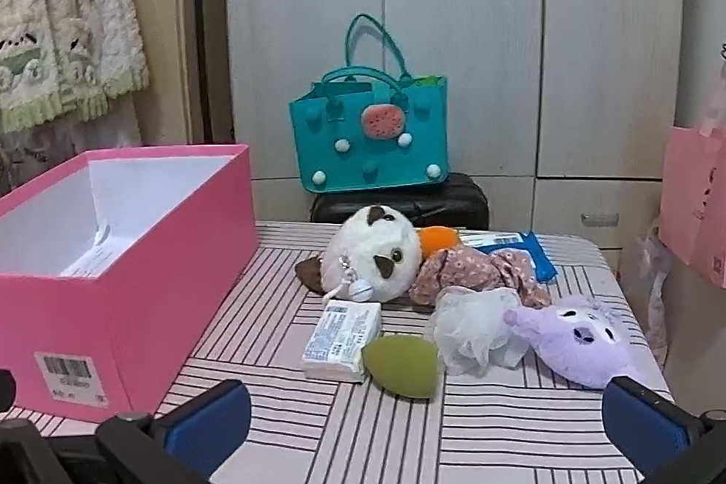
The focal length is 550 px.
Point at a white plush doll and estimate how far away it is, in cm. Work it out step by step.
Position in the image: (371, 264)
Endpoints: (325, 248), (423, 258)
Apparent size = √((423 - 325)² + (258 - 248)²) = 99 px
Real size ≈ 8.0 cm
Distance = focal length × real size / apparent size = 550 × 8.0 / 99 = 44.4 cm
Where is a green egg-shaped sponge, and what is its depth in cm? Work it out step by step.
Position in the image: (404, 367)
Endpoints: (401, 334), (401, 398)
Apparent size = 398 - 334 = 64 px
Real size ≈ 4.2 cm
Distance = focal length × real size / apparent size = 550 × 4.2 / 64 = 36.1 cm
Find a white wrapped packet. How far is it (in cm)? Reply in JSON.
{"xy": [341, 334], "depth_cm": 38.2}
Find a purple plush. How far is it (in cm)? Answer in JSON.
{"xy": [580, 341], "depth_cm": 35.5}
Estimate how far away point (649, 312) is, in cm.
125.6
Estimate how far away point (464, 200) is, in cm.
110.1
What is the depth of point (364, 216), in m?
0.441
